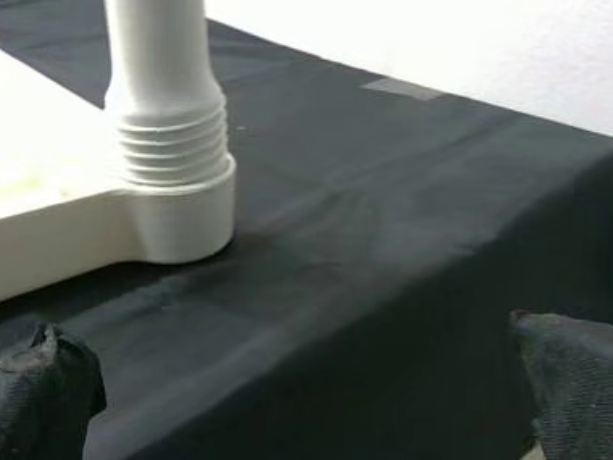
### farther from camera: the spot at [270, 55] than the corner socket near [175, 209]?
yes

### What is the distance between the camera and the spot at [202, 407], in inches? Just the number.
8.0

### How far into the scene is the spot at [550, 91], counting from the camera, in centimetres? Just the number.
48.0

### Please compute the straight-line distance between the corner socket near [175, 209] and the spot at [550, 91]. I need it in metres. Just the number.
0.326

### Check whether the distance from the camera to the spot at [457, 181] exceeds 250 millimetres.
yes

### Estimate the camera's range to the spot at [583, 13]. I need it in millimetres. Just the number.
450

